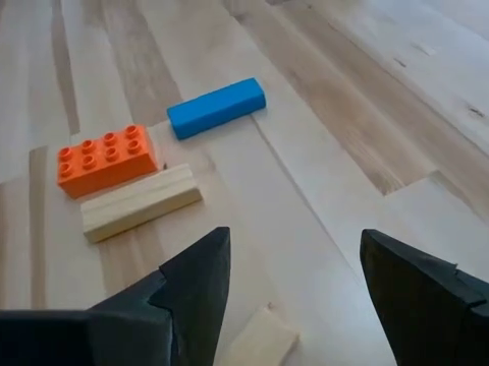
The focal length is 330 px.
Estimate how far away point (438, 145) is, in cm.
22.7
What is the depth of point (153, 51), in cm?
33.6
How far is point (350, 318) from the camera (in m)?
0.169
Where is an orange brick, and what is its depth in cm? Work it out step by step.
Pixel: (105, 162)
Endpoints: (58, 177), (151, 145)
Apparent size = sqrt((151 - 58)^2 + (177 - 145)^2) = 98 px
True size: about 6.4 cm
Depth = focal length * true size / apparent size = 330 * 6.4 / 98 = 21.6 cm
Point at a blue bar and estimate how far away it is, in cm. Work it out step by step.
Pixel: (232, 102)
Endpoints: (172, 125), (262, 91)
Apparent size = sqrt((262 - 172)^2 + (125 - 91)^2) = 96 px
True size: about 7.4 cm
Depth = focal length * true size / apparent size = 330 * 7.4 / 96 = 25.4 cm
